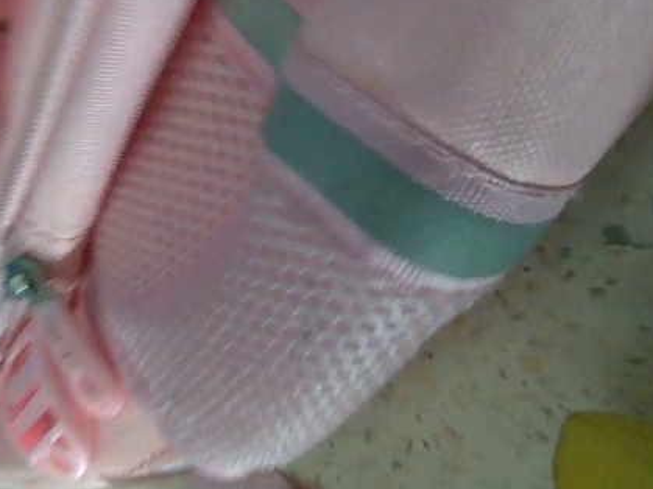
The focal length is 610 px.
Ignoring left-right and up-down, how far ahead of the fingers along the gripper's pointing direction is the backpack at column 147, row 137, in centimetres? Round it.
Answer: 4 cm
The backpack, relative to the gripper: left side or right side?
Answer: Left
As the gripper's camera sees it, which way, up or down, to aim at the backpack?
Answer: Up
